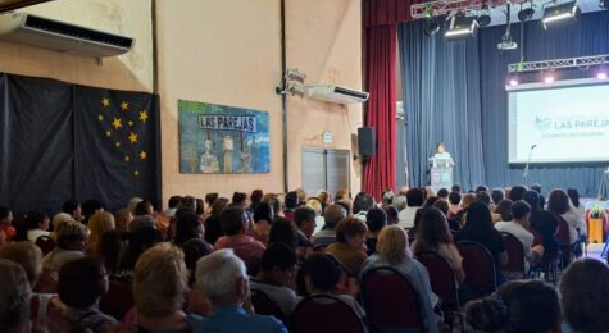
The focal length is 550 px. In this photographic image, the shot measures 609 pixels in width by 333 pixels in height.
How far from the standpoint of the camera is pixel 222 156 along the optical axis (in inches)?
368

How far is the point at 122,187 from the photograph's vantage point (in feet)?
25.8

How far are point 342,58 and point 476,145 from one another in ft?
15.0

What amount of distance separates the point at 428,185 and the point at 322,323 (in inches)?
475

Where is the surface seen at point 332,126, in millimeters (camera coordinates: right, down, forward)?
(631, -882, 12211)

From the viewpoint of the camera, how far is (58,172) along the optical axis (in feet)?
23.3

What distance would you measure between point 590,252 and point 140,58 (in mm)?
7372

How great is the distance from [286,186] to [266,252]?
7.89 metres

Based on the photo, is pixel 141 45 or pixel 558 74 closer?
pixel 141 45

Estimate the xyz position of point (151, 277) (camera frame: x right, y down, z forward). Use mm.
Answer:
(-560, 411, 2074)

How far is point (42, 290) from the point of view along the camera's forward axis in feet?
9.64

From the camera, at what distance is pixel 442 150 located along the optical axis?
13.3 metres

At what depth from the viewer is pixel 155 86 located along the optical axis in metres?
8.40

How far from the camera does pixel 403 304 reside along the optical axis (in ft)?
10.4

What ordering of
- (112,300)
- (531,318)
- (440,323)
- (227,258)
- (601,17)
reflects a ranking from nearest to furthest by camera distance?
(531,318), (227,258), (112,300), (440,323), (601,17)

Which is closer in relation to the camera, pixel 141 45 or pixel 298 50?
pixel 141 45

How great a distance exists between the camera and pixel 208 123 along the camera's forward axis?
9.16m

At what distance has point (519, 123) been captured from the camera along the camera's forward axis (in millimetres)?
13635

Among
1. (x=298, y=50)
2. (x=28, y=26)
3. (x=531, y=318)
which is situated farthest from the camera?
(x=298, y=50)

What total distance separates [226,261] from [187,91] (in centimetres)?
705

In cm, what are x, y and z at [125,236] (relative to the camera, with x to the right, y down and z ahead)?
(-131, 52, 417)

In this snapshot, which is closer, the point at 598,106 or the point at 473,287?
the point at 473,287

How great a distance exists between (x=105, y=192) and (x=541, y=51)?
1126 cm
